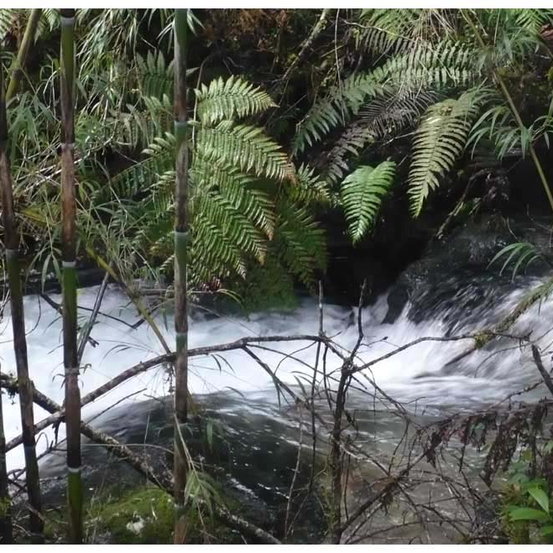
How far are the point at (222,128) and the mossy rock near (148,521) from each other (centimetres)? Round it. Just about 216 cm.
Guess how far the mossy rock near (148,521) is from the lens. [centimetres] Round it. I'd say 369 cm.
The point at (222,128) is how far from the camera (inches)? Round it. About 206 in from the camera.
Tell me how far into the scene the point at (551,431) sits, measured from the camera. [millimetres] I'd say 3355 mm.
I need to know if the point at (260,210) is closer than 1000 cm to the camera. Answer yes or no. yes
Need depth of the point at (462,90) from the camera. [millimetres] I'd say 5408 mm.
